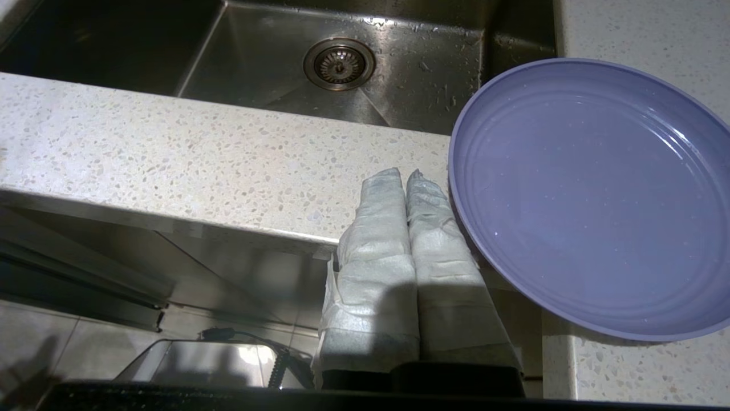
Q: What's the drain at 338,59's width in mm? Answer in a sentence.
A: The real width of the drain at 338,59 is roughly 114 millimetres.
Q: Please report the distance between the lens and the drain at 338,59. (in mm) Answer in a sentence.
A: The distance between the lens and the drain at 338,59 is 603 millimetres.
Q: please estimate depth for the lilac plate
(in mm) Answer in a sentence.
A: The lilac plate has a depth from the camera of 260 millimetres.
